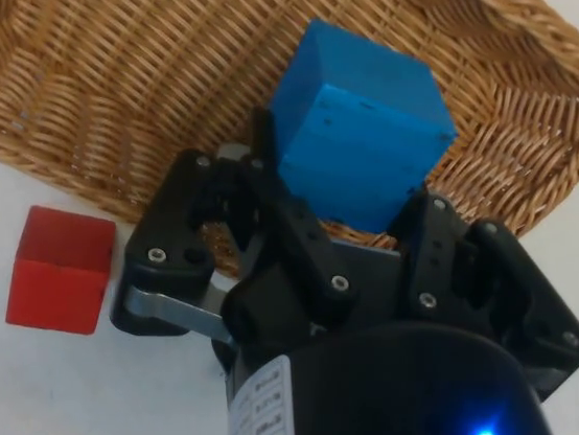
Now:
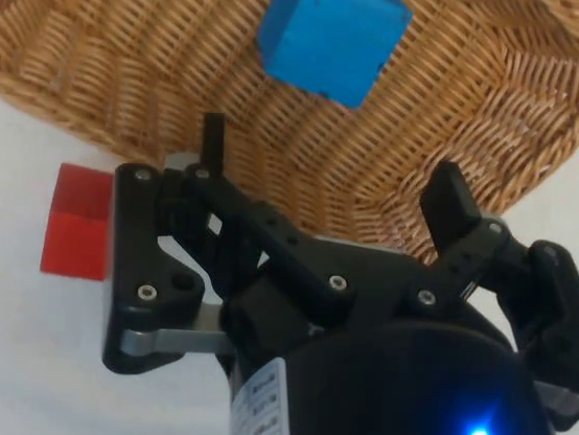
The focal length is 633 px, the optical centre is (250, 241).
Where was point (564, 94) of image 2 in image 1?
[558, 131]
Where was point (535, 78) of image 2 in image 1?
[527, 115]
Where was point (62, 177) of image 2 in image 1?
[30, 221]
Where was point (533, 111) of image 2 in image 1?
[526, 148]
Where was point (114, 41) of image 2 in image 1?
[84, 78]
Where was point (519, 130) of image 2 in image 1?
[512, 168]
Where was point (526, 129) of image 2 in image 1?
[519, 167]
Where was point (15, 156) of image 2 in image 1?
out of view
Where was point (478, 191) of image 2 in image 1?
hidden
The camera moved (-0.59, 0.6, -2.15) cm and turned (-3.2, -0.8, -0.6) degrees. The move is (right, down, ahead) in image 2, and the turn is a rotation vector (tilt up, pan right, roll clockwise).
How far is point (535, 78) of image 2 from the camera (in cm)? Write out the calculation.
Same point in image 1: (527, 115)
Lens distortion: small
With the camera's turn undone = (527, 115) rotated by (3.2, 0.8, 0.6) degrees = (543, 80)
Parallax in x = 543 - 535 = 8 px, too small to triangulate
Depth: about 34.9 cm
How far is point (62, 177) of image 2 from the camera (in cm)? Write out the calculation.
Same point in image 1: (30, 221)
Lens distortion: small
With the camera's turn undone = (30, 221) rotated by (3.2, 0.8, 0.6) degrees = (40, 183)
Parallax in x = 40 - 62 = -22 px
Pixels from centre = 40 - 250 = -210 px
Depth = (focal length * move right - pixels from centre * move ahead) / parallax = (633 * (-0.59) - (-210) * (-2.15)) / (-22) = (-373.47 - 451.5) / (-22) = -824.97 / (-22) = 37.5 cm
